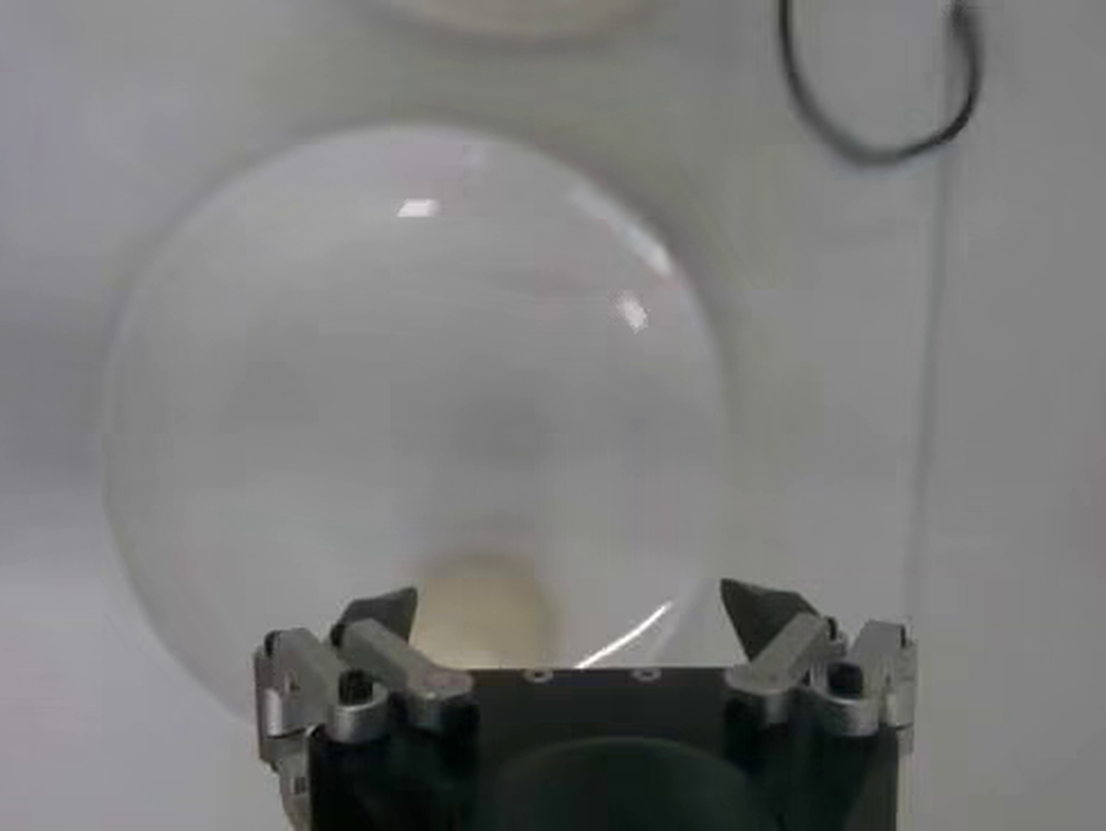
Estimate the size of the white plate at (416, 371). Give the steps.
Real size: about 30.7 cm
Edge pixels: (107, 445), (719, 368)
Apparent size = sqrt((719 - 107)^2 + (445 - 368)^2) = 617 px
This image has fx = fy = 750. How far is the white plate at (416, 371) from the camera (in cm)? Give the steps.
Distance = focal length * real size / apparent size = 750 * 30.7 / 617 = 37.3 cm
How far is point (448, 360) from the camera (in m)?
0.389
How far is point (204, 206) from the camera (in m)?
0.360
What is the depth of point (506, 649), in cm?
39.8
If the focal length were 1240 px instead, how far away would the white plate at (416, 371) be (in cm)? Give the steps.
Distance = focal length * real size / apparent size = 1240 * 30.7 / 617 = 61.7 cm
